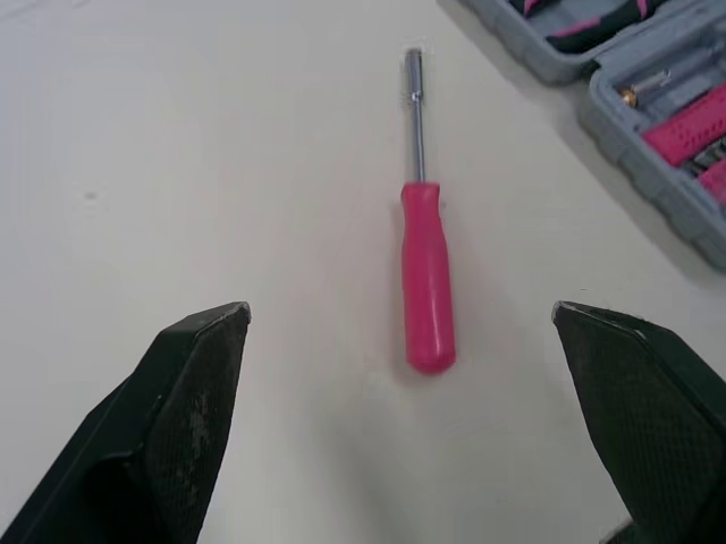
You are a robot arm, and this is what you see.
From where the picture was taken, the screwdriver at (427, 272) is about 7.5 inches away.
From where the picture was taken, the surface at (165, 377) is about 2.5 inches away.
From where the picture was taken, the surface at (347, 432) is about 7.5 inches away.
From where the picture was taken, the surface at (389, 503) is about 7.1 inches away.
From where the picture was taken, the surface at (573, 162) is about 9.0 inches away.
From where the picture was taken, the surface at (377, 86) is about 9.7 inches away.
